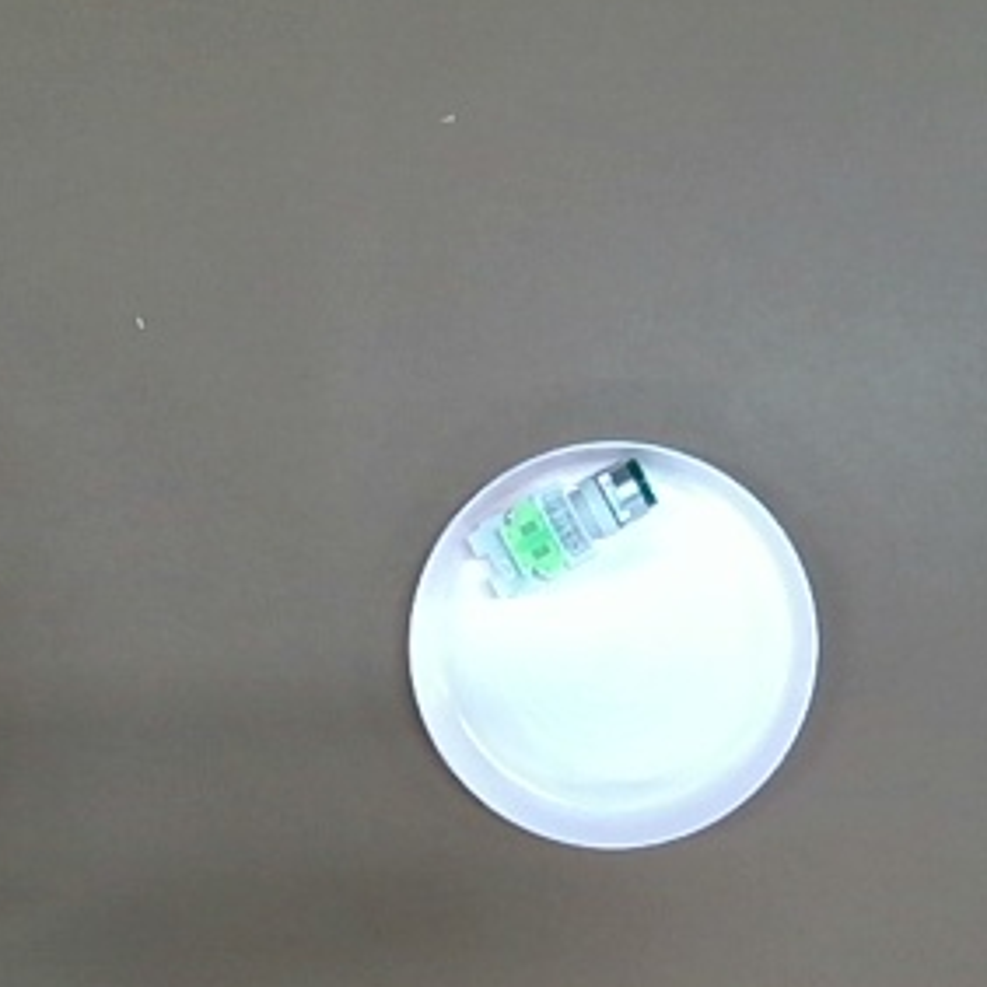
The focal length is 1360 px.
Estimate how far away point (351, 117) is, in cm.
60.4
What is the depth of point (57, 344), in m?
0.619
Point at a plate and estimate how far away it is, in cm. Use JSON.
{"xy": [617, 701], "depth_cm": 63.1}
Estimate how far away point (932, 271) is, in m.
0.607
